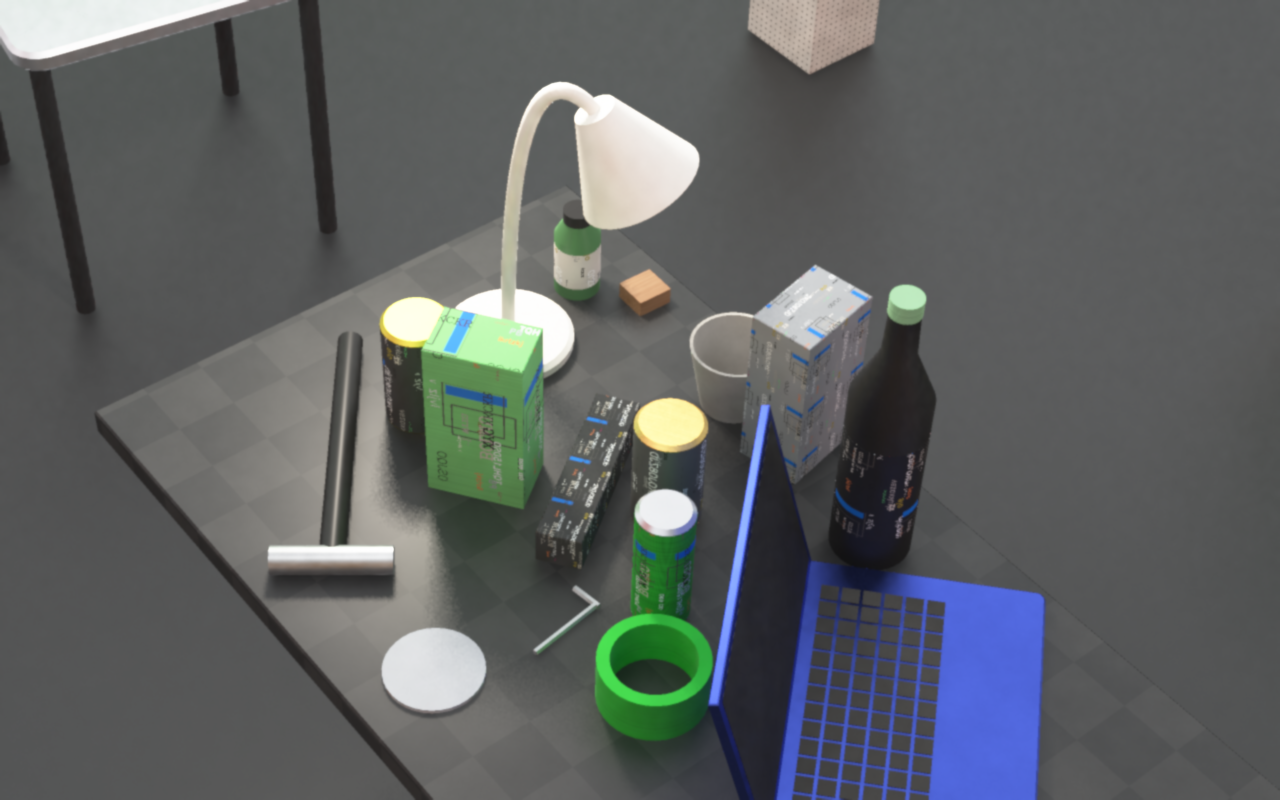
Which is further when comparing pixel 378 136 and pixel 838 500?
pixel 378 136

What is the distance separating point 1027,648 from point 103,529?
1.43 metres

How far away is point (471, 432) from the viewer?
200.1 cm

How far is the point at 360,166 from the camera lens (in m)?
3.46

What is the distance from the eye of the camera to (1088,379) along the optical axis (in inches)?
125.00

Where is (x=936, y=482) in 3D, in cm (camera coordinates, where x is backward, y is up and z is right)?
(-302.4, -11.2, 40.3)

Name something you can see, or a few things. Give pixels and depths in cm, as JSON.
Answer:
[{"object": "can", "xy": [663, 554], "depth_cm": 188.1}]

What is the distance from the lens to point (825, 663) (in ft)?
6.31

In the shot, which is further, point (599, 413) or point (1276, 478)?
point (1276, 478)

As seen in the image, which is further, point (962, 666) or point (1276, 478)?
point (1276, 478)

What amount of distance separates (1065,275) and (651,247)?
622 mm

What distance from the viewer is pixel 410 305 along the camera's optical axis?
81.35 inches

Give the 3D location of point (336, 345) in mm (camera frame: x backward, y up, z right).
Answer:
(-2201, 54, -300)

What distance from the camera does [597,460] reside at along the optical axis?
2.05 meters

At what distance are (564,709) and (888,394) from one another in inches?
15.11

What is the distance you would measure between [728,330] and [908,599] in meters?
0.34

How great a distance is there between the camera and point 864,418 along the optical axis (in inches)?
74.46

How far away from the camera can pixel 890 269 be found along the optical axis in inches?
131.04
